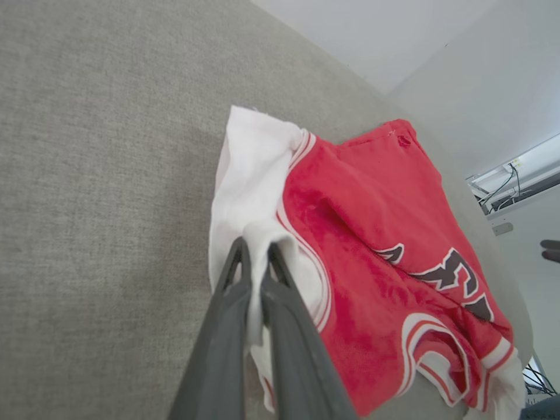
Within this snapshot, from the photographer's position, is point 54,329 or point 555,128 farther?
point 555,128

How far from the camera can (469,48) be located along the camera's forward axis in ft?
2.493

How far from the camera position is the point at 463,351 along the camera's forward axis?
24.3cm

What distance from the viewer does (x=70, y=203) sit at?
0.366 feet

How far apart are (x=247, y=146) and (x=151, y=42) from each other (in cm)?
11.0

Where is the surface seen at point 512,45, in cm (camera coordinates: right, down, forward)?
(61.3, -43.4, 77.1)

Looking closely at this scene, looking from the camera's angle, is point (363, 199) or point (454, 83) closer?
point (363, 199)

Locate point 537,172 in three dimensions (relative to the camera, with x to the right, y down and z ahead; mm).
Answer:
(1416, -208, 1652)

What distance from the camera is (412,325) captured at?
8.23 inches

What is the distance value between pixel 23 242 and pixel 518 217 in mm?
1641

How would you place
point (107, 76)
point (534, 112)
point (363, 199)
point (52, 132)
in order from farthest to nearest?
1. point (534, 112)
2. point (363, 199)
3. point (107, 76)
4. point (52, 132)

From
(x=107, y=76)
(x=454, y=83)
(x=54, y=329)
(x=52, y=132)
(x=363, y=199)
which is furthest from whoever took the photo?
(x=454, y=83)

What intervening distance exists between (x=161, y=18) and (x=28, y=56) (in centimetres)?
9.9

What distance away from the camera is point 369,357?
16.9cm

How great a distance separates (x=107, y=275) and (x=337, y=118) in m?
0.240

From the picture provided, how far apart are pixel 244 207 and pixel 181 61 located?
0.412 ft

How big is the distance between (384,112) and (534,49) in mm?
774

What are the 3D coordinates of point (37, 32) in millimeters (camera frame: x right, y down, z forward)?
(-123, -91, 130)

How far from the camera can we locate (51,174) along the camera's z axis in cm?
11.1

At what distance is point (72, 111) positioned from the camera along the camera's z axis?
12.6cm

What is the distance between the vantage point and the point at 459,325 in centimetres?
25.7

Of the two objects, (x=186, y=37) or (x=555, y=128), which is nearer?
(x=186, y=37)

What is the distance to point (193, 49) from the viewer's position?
0.645ft
